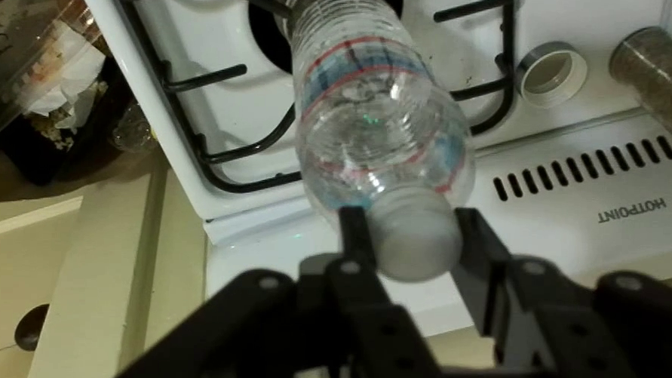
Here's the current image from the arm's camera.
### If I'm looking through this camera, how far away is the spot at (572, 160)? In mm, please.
Depth: 415 millimetres.

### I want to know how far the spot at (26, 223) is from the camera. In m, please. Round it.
The camera is 0.90 metres from the spot at (26, 223).

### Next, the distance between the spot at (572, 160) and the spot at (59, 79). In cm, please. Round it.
Best guess: 47 centimetres.

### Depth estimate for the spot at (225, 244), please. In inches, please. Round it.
Roughly 17 inches.

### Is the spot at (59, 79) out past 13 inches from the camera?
Yes.

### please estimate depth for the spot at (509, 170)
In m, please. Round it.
The spot at (509, 170) sits about 0.42 metres away.

